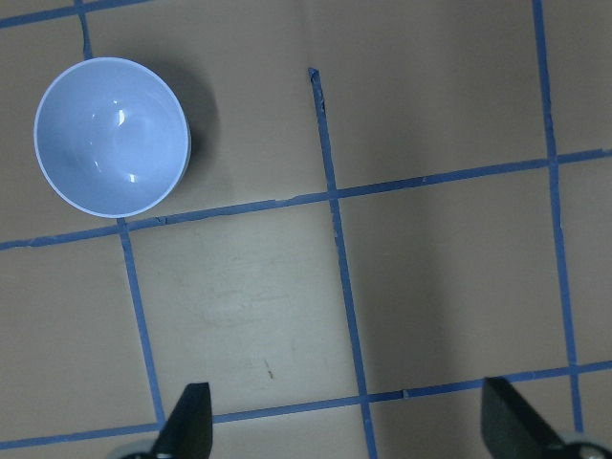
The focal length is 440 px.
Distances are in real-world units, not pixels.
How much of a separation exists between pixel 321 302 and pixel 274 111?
220 mm

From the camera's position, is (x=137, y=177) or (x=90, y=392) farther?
(x=90, y=392)

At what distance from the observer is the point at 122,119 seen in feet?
1.581

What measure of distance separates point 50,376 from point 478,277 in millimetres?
510

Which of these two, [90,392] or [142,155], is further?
[90,392]

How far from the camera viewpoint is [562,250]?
489mm

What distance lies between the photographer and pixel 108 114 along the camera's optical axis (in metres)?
0.476

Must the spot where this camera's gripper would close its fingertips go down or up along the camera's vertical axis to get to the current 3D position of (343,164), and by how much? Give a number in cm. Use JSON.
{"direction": "up", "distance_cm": 13.1}

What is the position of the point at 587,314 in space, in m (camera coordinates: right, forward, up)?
(0.312, 0.494, -0.093)

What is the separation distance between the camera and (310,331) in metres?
0.509

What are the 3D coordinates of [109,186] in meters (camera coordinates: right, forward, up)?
(-0.212, 0.472, 0.047)

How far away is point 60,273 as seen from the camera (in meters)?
0.510

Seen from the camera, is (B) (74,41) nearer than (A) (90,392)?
Yes

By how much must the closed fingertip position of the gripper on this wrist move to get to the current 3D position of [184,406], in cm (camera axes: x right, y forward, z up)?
(-4.8, -3.2, 0.7)

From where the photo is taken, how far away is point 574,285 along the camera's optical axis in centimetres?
49.1

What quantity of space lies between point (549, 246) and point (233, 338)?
1.210ft

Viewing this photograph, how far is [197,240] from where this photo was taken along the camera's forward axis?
1.646 ft

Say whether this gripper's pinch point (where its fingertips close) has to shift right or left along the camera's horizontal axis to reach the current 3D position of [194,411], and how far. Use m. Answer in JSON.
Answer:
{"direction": "left", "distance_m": 0.045}

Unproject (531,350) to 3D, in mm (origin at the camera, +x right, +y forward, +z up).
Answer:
(253, 503, -135)

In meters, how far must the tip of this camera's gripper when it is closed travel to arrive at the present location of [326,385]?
0.375

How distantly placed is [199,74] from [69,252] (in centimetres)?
25.1

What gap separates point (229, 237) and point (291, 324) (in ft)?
0.401

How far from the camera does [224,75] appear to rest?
48.3 centimetres

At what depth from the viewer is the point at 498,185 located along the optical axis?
1.592 feet

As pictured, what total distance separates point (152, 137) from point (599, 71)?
48.3 cm
